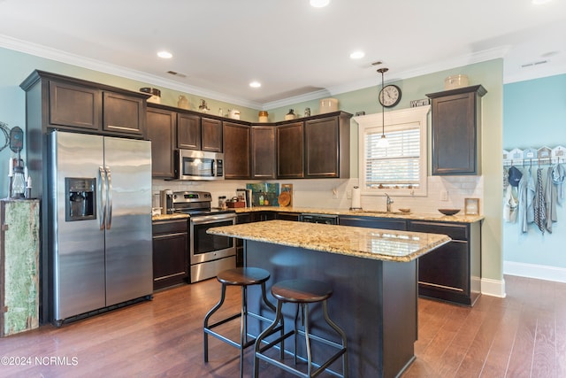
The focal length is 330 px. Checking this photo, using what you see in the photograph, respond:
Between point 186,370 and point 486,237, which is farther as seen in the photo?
point 486,237

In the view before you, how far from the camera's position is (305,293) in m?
1.96

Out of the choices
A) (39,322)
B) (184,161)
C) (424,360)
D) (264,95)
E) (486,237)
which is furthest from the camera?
(264,95)

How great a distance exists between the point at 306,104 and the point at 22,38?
12.7 ft

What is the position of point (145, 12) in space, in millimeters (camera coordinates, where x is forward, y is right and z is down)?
(2889, -1216, -1556)

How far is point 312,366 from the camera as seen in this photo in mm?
2291

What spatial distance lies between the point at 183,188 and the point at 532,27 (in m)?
4.63

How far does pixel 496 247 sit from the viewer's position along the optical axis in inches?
152

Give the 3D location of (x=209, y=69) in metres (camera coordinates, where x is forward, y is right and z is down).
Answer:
(4.33, -0.98, -1.58)

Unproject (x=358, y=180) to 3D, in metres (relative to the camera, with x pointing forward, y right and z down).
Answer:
(5.00, 1.16, -0.14)

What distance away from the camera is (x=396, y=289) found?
2127 mm

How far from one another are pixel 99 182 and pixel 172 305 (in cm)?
152

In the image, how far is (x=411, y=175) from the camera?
14.9 feet

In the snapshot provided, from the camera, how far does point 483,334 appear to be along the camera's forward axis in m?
2.85

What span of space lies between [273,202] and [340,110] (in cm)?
207

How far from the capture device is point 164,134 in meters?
4.44

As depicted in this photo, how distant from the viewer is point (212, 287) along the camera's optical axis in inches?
167

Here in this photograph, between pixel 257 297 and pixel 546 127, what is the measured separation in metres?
4.52

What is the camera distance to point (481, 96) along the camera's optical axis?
388 centimetres

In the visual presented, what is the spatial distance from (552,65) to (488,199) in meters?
2.03

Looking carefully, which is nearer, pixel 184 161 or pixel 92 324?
pixel 92 324

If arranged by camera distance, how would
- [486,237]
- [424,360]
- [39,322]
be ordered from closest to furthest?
[424,360]
[39,322]
[486,237]
